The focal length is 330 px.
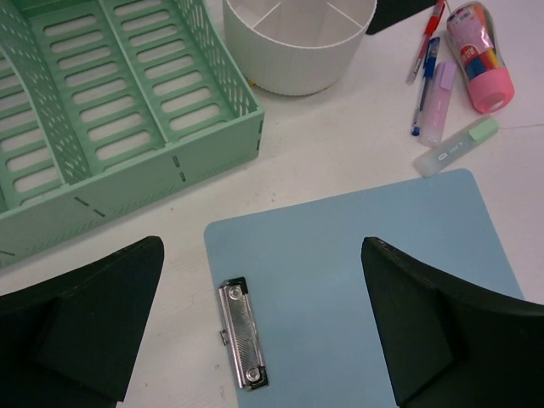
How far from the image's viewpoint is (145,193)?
30.1 cm

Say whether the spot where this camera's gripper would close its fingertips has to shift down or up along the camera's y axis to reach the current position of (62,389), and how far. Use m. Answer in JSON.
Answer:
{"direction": "down", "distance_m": 0.029}

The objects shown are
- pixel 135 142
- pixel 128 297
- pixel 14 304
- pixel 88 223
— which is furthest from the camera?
pixel 135 142

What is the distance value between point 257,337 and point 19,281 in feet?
0.727

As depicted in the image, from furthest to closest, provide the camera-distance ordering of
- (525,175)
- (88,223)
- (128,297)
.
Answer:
(525,175), (88,223), (128,297)

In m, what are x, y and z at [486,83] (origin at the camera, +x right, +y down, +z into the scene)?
(0.243, -0.143, 0.376)

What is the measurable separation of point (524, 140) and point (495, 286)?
18.9cm

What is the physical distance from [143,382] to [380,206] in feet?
0.928

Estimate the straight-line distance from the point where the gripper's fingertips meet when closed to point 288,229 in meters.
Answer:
0.190

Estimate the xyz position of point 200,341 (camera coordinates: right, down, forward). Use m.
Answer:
(-0.067, 0.120, 0.300)

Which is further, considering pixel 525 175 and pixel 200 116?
pixel 525 175

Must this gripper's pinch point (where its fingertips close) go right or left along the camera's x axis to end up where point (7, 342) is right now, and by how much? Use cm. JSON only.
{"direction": "left", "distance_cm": 4.7}

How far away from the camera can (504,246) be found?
358 millimetres

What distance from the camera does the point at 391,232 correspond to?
34.9 cm

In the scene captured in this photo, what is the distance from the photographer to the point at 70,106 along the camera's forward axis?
346mm

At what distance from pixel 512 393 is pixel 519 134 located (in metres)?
0.444

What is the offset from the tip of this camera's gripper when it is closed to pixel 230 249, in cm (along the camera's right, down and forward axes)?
(-3.7, 2.4, 17.6)

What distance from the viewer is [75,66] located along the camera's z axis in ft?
1.177

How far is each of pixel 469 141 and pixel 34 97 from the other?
42.9 centimetres

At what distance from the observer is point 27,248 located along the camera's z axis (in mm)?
286

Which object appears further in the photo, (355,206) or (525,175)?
(525,175)

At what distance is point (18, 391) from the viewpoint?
0.070m

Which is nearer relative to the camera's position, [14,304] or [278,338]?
[14,304]

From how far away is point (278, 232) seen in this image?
1.102 feet

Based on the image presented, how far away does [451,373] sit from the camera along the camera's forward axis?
7.6cm

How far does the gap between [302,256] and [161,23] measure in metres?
0.315

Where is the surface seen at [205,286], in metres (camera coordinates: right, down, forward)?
(-0.065, 0.074, 0.313)
